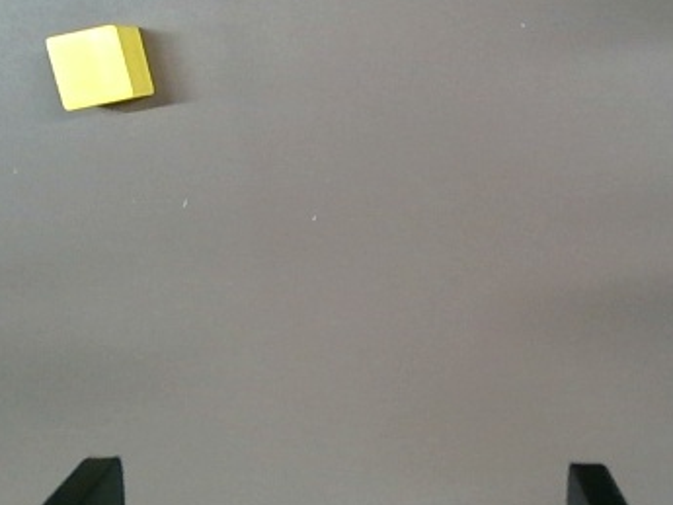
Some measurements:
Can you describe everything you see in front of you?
I see a mostly empty, flat grey surface with a single yellow block near the top left, casting a dark shadow to its right. The tips of my two black gripper fingers show at the bottom left and bottom right edges. A few tiny pale specks are scattered about.
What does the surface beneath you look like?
It is a flat, plain, brownish-grey surface.
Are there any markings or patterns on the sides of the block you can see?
No, its visible sides are plain, with no printed markings or patterns.
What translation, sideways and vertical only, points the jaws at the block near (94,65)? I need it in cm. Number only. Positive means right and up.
(-19.2, 11.5)
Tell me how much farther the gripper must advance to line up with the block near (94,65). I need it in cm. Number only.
35.7
